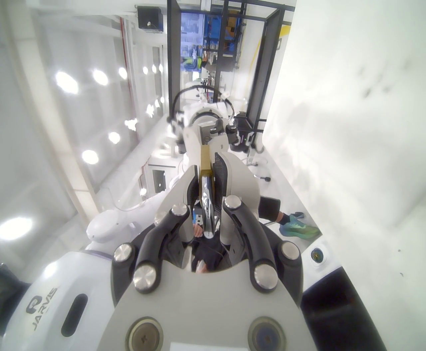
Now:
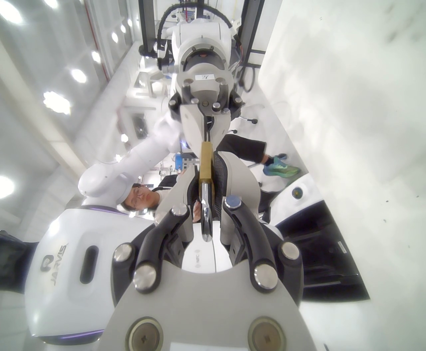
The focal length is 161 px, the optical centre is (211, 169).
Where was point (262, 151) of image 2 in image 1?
[276, 208]
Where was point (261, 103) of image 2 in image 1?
[271, 162]
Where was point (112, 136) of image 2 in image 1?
[132, 189]
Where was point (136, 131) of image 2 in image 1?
[155, 186]
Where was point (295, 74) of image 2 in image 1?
[292, 133]
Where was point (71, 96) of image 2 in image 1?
[104, 152]
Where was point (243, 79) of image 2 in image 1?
[255, 143]
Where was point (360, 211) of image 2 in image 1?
[374, 265]
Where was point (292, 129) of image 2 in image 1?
[294, 180]
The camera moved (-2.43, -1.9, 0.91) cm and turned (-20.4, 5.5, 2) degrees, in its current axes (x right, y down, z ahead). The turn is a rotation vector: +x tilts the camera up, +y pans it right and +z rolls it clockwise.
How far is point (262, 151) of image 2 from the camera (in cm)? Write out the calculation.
In image 1: (276, 208)
Lens distortion: small
Without the rotation = (276, 208) rotated by (20.4, -5.5, -2) degrees = (258, 148)
Disparity in x = 258 − 262 = -4 px, too small to triangulate
Estimated depth ≈ 116.7 cm
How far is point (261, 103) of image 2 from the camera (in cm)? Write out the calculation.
In image 1: (271, 162)
Lens distortion: small
Without the rotation = (271, 162) rotated by (20.4, -5.5, -2) degrees = (257, 100)
Disparity in x = 257 − 261 = -4 px, too small to triangulate
Estimated depth ≈ 179.4 cm
